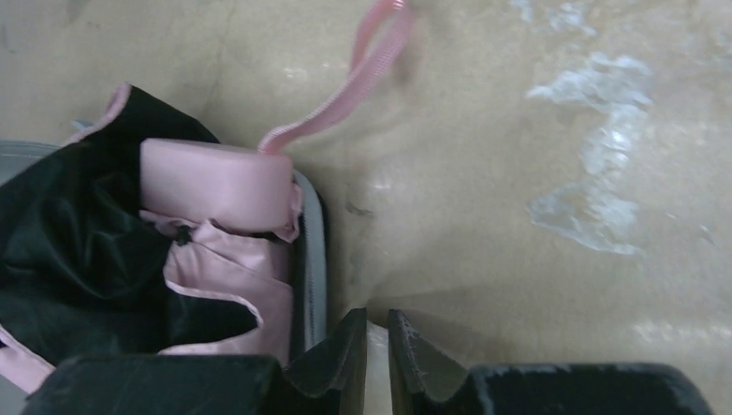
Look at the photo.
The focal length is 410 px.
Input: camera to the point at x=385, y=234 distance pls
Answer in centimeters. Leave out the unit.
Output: 15.1
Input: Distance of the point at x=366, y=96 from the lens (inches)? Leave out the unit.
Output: 5.8
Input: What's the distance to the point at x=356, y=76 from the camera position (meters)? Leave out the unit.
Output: 0.140
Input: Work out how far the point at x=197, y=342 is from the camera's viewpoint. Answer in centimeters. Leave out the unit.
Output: 10.9
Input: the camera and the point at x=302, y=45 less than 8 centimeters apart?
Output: No.
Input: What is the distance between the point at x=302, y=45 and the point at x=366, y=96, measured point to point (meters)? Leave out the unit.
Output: 0.034
